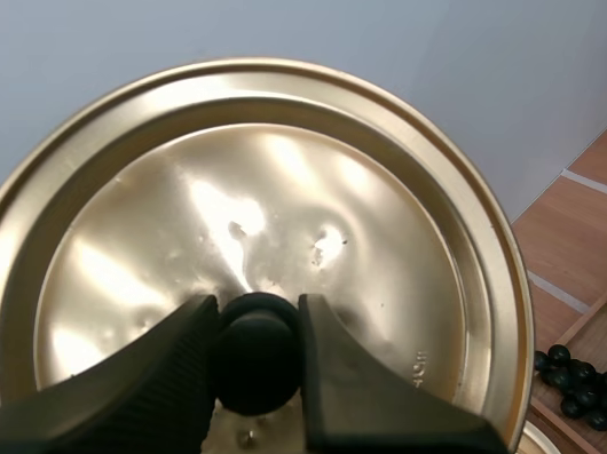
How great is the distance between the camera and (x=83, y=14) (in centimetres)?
24.9

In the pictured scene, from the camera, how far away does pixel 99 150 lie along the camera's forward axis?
5.72 inches

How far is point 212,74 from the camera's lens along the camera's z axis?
14.9 centimetres

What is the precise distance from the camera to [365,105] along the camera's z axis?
0.489 ft

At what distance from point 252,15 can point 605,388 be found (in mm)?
457

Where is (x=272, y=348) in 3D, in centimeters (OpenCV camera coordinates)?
(-0.8, 3.1, 11.5)

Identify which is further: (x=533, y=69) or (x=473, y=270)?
(x=533, y=69)

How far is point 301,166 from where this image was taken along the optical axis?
0.508ft

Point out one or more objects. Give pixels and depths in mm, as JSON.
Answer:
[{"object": "lid", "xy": [166, 224], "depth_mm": 150}]

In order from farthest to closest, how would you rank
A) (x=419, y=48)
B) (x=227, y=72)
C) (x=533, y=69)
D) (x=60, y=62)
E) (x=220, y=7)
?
(x=533, y=69) > (x=419, y=48) > (x=220, y=7) > (x=60, y=62) > (x=227, y=72)

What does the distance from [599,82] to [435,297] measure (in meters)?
0.590

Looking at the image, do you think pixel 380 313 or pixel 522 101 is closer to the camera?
pixel 380 313

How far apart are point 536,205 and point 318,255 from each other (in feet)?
1.861

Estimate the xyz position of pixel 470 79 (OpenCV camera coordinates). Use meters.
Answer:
(0.169, -0.150, 0.443)

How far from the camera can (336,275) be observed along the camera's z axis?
15.2cm

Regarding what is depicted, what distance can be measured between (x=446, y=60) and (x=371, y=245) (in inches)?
12.90

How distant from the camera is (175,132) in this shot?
0.500ft

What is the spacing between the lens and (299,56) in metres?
0.331
